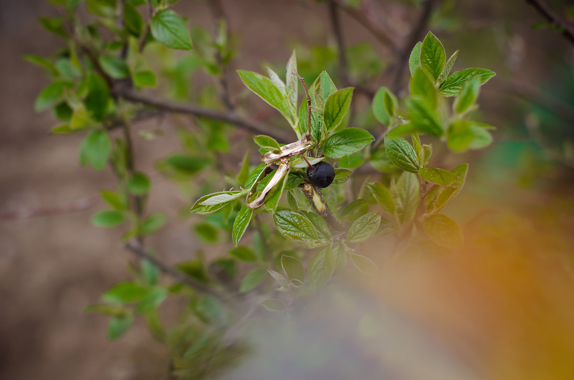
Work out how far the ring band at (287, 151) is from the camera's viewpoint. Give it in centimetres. Close to 14.3 cm.
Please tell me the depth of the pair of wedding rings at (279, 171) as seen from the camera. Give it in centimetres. Somewhere near 14.1 cm.
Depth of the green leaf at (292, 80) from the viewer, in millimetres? Around 161 mm.
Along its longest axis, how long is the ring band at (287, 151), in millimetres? close to 19 mm
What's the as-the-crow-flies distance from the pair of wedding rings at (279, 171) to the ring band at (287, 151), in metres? Best guess: 0.008 m.
